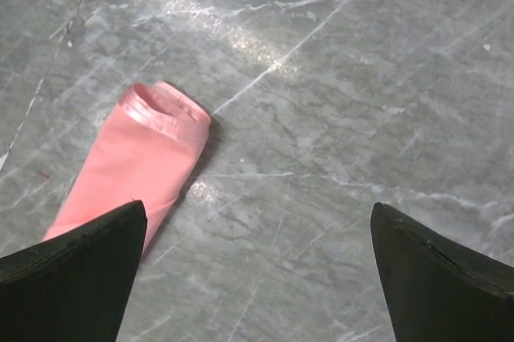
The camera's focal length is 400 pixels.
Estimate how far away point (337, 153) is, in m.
0.337
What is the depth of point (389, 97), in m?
0.327
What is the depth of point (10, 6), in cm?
38.8
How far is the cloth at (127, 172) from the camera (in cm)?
36.7
